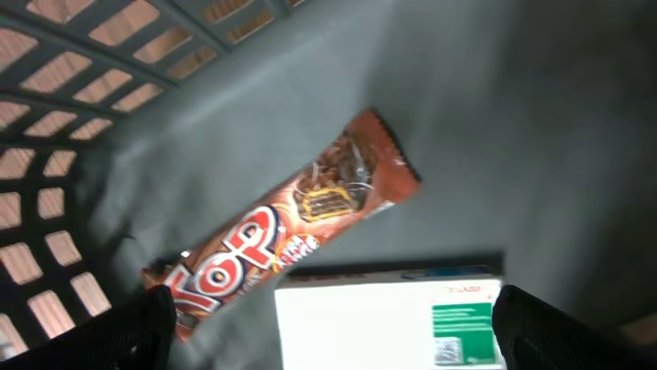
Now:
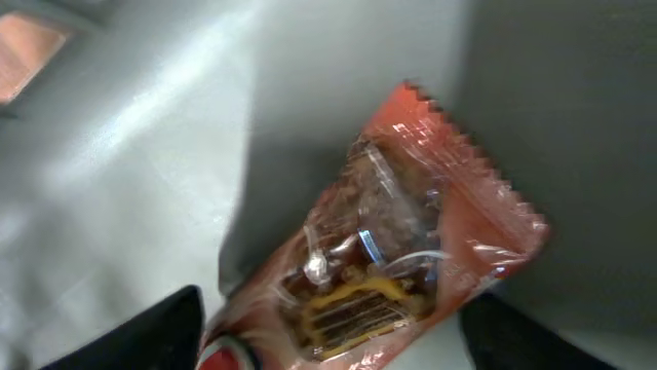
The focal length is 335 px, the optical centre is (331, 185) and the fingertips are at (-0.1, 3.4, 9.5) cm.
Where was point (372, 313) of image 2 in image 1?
[335, 203]
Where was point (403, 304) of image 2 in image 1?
[349, 202]
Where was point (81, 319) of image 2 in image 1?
[168, 201]
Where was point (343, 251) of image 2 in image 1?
[328, 173]
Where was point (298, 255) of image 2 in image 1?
[308, 172]
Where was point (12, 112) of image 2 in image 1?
[178, 83]
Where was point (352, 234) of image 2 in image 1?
[334, 167]
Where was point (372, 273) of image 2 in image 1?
[339, 185]
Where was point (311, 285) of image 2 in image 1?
[311, 186]
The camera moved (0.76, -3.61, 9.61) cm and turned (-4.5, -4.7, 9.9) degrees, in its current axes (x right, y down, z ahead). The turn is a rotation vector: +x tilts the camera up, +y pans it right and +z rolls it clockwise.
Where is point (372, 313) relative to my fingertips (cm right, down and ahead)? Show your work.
Same point in image 1: (335, 203)
Lens distortion: small
Corrected for the turn = (335, 203) rotated by (4.5, 4.7, -9.9) degrees = (363, 173)
Parallax in y = 173 - 313 = -140 px
Pixels from centre = 173 - 185 = -12 px
Depth = (focal length * move down - pixels from centre * move ahead) / parallax = (335 * (-3.61) - (-12) * 9.61) / (-140) = (-1209.35 - (-115.32)) / (-140) = -1094.03 / (-140) = 7.8 cm
Right of the camera = (x - centre x) * depth / focal length = (372 - 331) * 7.8 / 335 = 1.0 cm
Down from the camera = (y - centre y) * depth / focal length = (313 - 185) * 7.8 / 335 = 3.0 cm
From the fingertips = (right, down, depth) - fingertips = (1.0, 3.0, 7.8) - (-0.1, 3.4, 9.5) = (1.1, -0.4, -1.7) cm
Between the fingers? maybe
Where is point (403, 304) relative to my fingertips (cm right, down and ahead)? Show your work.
Same point in image 1: (349, 202)
Lens distortion: small
Corrected for the turn = (349, 202) rotated by (4.5, 4.7, -9.9) degrees = (377, 170)
Parallax in y = 170 - 304 = -134 px
Pixels from centre = 170 - 185 = -15 px
Depth = (focal length * move down - pixels from centre * move ahead) / parallax = (335 * (-3.61) - (-15) * 9.61) / (-134) = (-1209.35 - (-144.15)) / (-134) = -1065.2 / (-134) = 7.9 cm
Right of the camera = (x - centre x) * depth / focal length = (403 - 331) * 7.9 / 335 = 1.7 cm
Down from the camera = (y - centre y) * depth / focal length = (304 - 185) * 7.9 / 335 = 2.8 cm
From the fingertips = (right, down, depth) - fingertips = (1.7, 2.8, 7.9) - (-0.1, 3.4, 9.5) = (1.8, -0.6, -1.6) cm
Between the fingers? maybe
